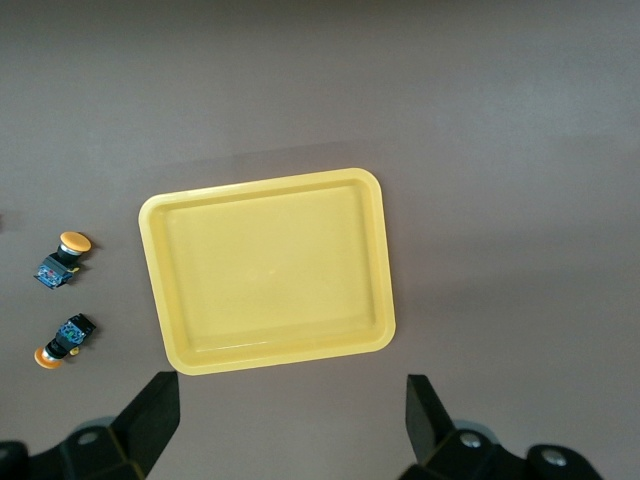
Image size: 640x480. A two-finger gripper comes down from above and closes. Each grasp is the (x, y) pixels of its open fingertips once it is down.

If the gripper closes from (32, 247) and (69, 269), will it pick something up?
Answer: No

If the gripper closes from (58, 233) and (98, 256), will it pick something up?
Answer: Yes

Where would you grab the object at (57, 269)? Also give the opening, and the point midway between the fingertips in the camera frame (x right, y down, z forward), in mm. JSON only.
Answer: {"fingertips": [[51, 247], [87, 271]], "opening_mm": 59, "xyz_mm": [-366, 26, 556]}

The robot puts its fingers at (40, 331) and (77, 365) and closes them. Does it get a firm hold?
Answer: Yes

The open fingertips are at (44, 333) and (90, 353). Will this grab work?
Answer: Yes

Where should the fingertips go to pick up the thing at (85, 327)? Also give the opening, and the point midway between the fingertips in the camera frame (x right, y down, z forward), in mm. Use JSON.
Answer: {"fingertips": [[56, 326], [85, 354]], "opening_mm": 60, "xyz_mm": [-377, 149, 574]}

